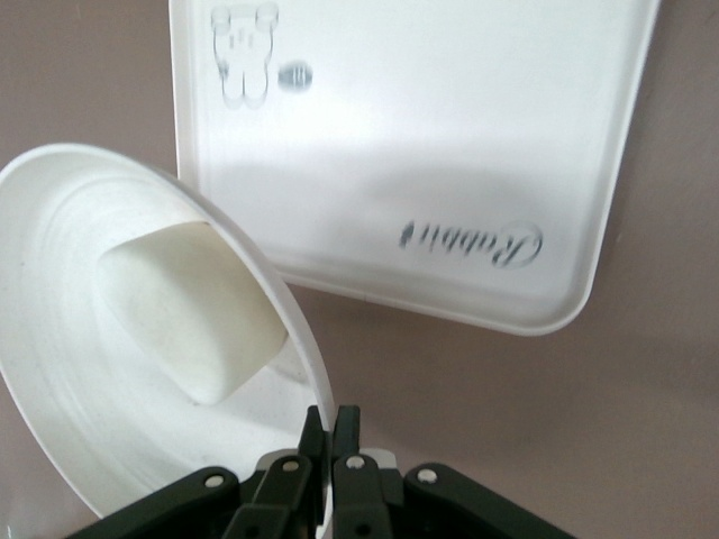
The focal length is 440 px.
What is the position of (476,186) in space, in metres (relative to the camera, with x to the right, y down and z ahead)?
(0.068, -0.050, 0.256)

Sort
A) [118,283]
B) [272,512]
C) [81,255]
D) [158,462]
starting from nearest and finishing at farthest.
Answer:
1. [272,512]
2. [118,283]
3. [81,255]
4. [158,462]

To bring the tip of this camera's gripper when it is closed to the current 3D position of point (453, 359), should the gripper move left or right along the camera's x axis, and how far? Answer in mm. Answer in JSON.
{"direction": "right", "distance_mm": 72}

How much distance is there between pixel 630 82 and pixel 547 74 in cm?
3.9

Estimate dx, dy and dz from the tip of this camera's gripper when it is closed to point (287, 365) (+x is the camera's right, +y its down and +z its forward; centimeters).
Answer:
(-2.0, -2.2, 1.2)

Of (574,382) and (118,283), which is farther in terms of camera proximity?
(574,382)

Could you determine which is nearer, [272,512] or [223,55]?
[272,512]

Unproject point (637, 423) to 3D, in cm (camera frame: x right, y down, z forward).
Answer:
(16.1, 8.9, 25.1)

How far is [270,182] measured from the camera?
32.0 cm

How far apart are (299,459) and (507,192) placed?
0.627ft

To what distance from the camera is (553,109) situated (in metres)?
0.229

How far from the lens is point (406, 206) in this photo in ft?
0.912

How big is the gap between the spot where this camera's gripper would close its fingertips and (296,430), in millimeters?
26

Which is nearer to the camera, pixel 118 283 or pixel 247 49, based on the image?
pixel 118 283

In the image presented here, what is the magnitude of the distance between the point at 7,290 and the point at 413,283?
21.6cm

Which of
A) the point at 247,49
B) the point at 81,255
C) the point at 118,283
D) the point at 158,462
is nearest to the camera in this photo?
the point at 118,283

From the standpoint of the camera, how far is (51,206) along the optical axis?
17.9cm

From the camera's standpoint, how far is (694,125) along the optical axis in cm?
20.8

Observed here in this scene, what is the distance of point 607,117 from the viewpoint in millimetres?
219

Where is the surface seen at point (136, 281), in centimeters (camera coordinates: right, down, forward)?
(-7.6, 0.3, 14.6)

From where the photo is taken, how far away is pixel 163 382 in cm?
21.3

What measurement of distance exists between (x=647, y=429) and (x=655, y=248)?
0.351 feet

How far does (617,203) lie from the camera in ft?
0.754

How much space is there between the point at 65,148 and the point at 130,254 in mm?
48

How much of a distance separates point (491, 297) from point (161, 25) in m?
0.320

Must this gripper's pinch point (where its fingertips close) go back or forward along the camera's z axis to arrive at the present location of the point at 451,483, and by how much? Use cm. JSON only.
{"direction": "back", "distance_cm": 5.8}

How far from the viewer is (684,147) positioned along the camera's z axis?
21.2 cm
